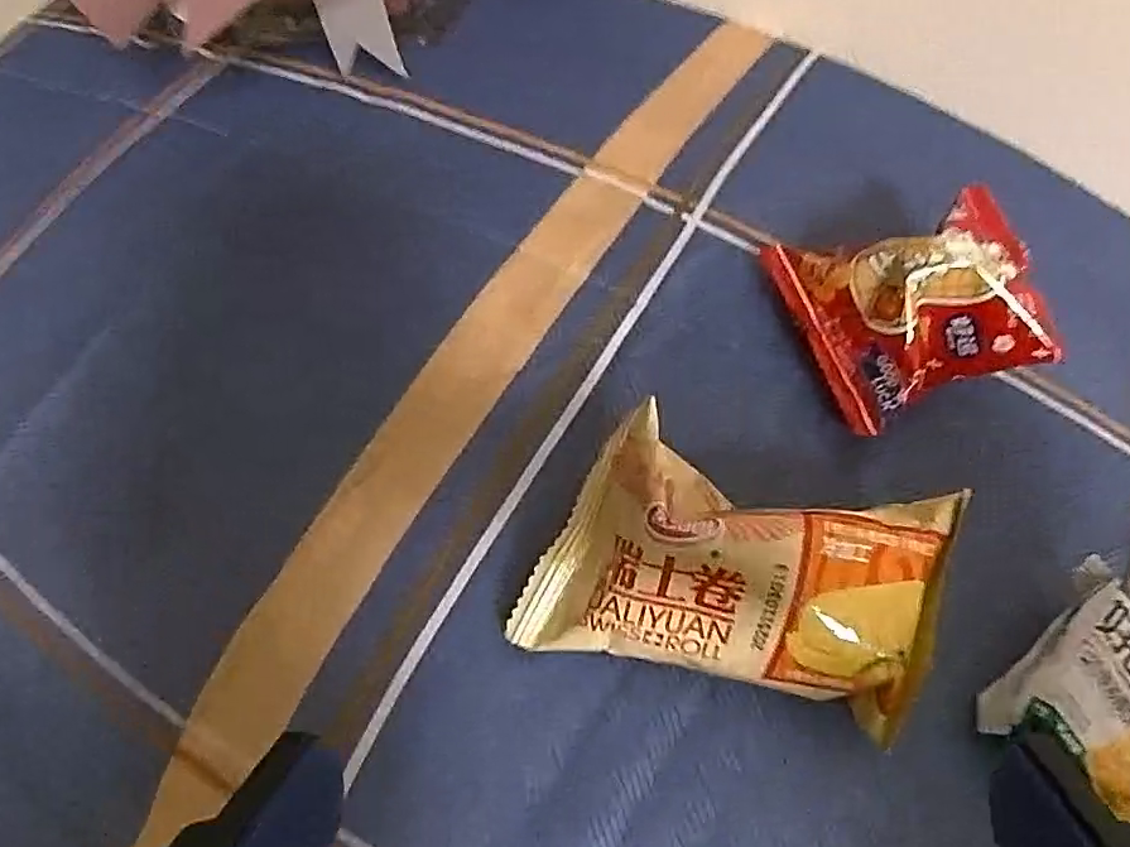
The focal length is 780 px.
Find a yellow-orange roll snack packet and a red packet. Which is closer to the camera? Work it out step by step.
Yellow-orange roll snack packet: pixel (822, 606), depth ≈ 17.0 cm
Red packet: pixel (899, 314), depth ≈ 21.8 cm
Depths: 17.0 < 21.8
Closer to the camera: yellow-orange roll snack packet
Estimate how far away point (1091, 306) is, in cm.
28.4
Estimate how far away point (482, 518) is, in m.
0.20
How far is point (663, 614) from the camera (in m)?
0.17
